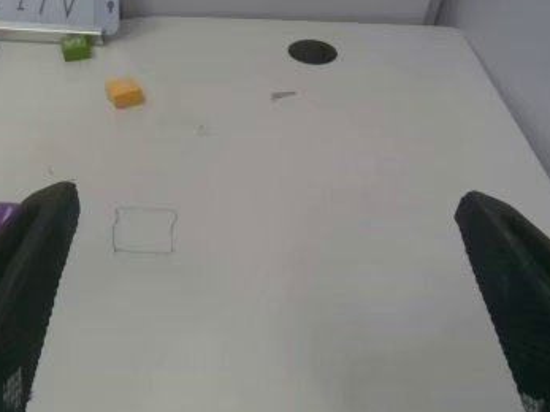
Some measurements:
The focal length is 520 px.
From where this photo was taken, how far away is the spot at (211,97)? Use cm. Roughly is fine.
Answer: 55 centimeters
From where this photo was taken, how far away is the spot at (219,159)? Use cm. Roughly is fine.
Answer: 48 centimeters
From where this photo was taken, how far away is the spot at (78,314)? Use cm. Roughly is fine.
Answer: 35 centimeters
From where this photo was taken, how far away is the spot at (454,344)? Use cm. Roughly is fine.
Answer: 36 centimeters
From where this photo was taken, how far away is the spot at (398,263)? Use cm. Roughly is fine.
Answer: 41 centimeters
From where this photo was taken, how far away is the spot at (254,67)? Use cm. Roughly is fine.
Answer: 60 centimeters
